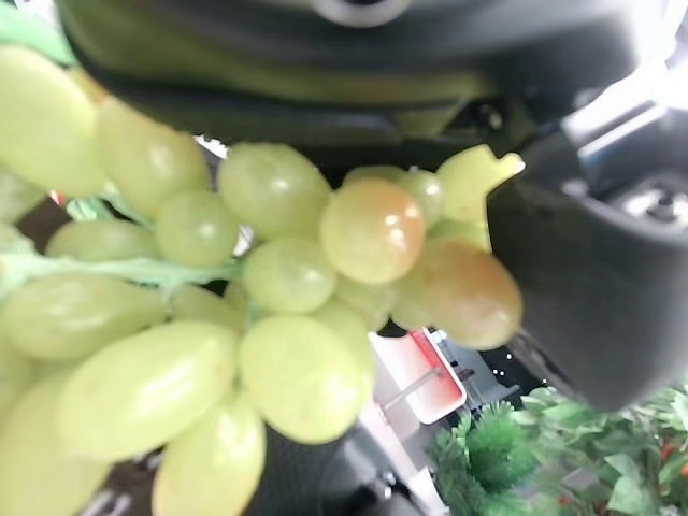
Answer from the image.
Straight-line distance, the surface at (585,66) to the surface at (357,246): 45 mm.
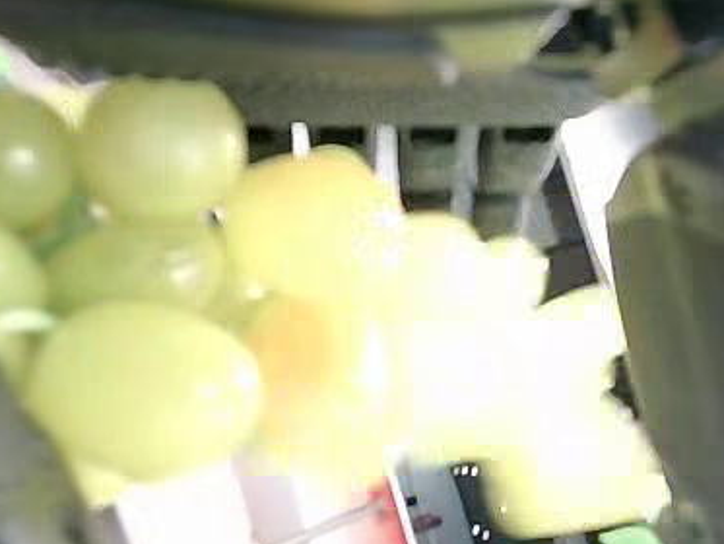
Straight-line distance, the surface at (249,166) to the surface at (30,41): 29 mm.
